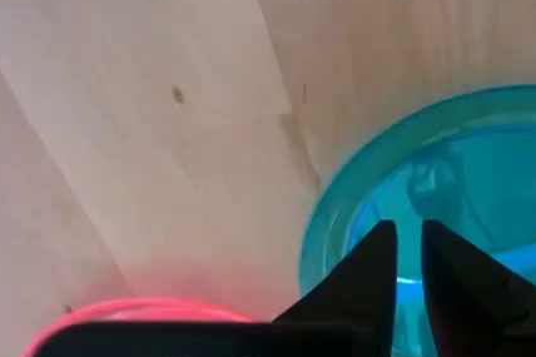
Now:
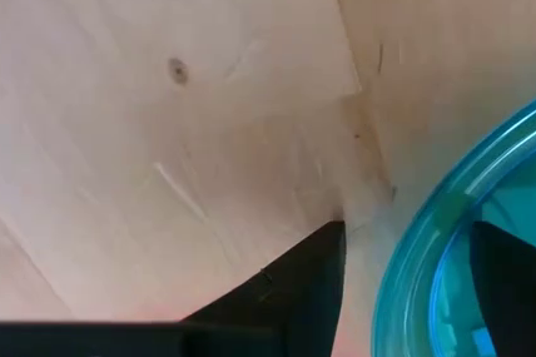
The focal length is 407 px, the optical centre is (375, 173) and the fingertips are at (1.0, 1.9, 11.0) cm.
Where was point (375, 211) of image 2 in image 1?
[305, 190]
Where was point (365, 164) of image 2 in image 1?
[297, 160]
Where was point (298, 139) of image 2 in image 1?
[252, 141]
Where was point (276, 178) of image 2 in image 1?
[237, 166]
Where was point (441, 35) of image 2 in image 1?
[343, 78]
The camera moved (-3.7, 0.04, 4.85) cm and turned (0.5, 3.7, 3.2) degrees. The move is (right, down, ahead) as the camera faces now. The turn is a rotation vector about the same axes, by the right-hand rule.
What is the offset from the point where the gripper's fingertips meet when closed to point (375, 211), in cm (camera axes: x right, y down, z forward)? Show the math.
In image 1: (305, 190)
Lens distortion: small
With the camera's turn undone = (305, 190) rotated by (-0.5, -3.7, -3.2) degrees = (279, 198)
Disparity in x = 279 - 375 = -96 px
Pixels from centre = 279 - 375 = -96 px
Depth = (focal length × move right - pixels from centre × move ahead) / disparity = (407 × (-3.7) - (-96) × 4.85) / (-96) = (-1505.9 - (-465.6)) / (-96) = -1040.3 / (-96) = 10.8 cm
Right of the camera = (x - centre x) × depth / focal length = (375 - 375) × 10.8 / 407 = 0.0 cm
Down from the camera = (y - centre y) × depth / focal length = (211 - 173) × 10.8 / 407 = 1.0 cm
From the fingertips = (right, down, depth) - fingertips = (0.0, 1.0, 10.8) - (1.0, 1.9, 11.0) = (-1.0, -0.9, -0.2) cm
Would the fingertips close on that exact spot? yes
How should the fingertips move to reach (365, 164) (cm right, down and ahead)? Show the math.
In image 1: (297, 160)
Lens distortion: small
With the camera's turn undone = (297, 160) rotated by (-0.5, -3.7, -3.2) degrees = (269, 169)
Disparity in x = 269 - 365 = -96 px
Pixels from centre = 269 - 375 = -106 px
Depth = (focal length × move right - pixels from centre × move ahead) / disparity = (407 × (-3.7) - (-106) × 4.85) / (-96) = (-1505.9 - (-514.1)) / (-96) = -991.8 / (-96) = 10.3 cm
Right of the camera = (x - centre x) × depth / focal length = (365 - 375) × 10.3 / 407 = -0.3 cm
Down from the camera = (y - centre y) × depth / focal length = (164 - 173) × 10.3 / 407 = -0.2 cm
From the fingertips = (right, down, depth) - fingertips = (-0.3, -0.2, 10.3) - (1.0, 1.9, 11.0) = (-1.3, -2.1, -0.7) cm
Would the fingertips close on that exact spot? no
